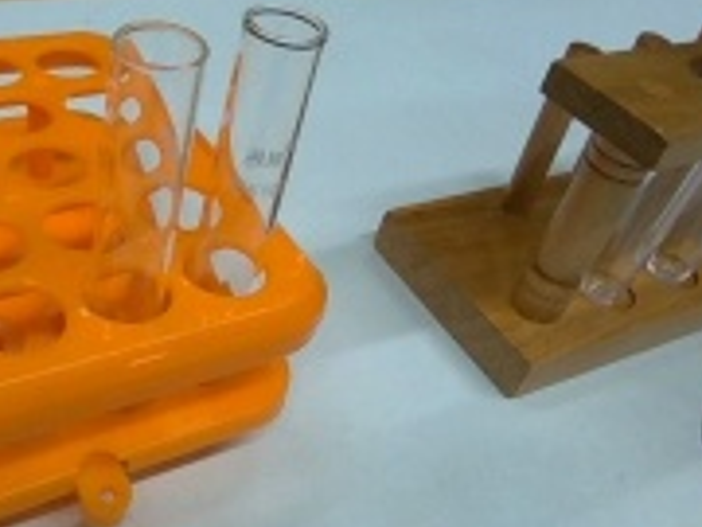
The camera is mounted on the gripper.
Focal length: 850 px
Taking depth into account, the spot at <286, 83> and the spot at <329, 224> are 132 mm apart.
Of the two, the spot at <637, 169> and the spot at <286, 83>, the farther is the spot at <637, 169>.
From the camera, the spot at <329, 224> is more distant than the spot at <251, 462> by 78 mm.
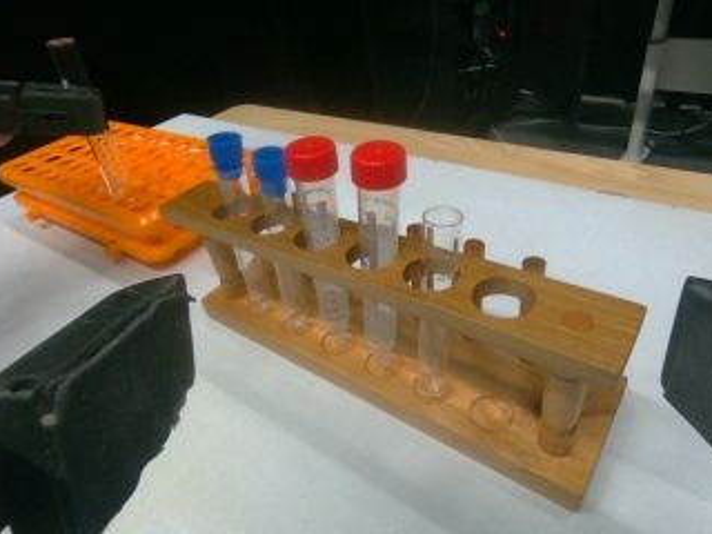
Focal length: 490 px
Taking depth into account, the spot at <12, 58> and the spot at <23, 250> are 906 mm apart.
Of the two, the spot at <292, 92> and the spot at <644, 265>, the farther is the spot at <292, 92>.
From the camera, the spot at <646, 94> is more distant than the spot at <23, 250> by 992 mm.
